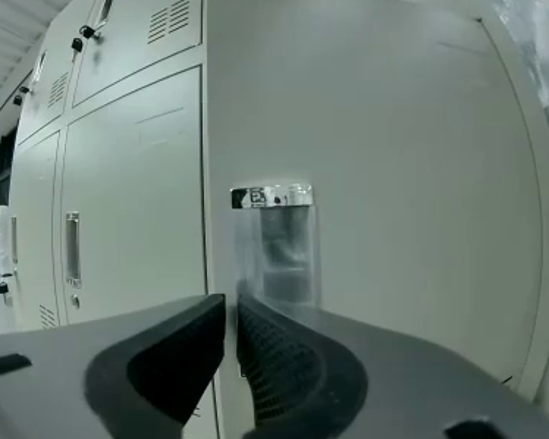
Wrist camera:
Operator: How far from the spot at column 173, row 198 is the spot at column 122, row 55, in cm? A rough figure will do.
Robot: 25 cm
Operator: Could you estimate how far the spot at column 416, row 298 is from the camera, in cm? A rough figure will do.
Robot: 15 cm
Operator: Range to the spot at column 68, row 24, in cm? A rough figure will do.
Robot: 27 cm
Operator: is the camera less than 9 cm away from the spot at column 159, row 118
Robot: No
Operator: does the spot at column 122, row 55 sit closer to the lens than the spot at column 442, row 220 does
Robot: No
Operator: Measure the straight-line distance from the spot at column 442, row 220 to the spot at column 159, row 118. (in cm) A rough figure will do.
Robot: 27 cm
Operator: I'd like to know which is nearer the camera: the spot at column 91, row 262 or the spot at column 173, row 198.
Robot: The spot at column 173, row 198
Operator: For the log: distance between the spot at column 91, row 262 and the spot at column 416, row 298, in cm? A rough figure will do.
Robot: 34 cm
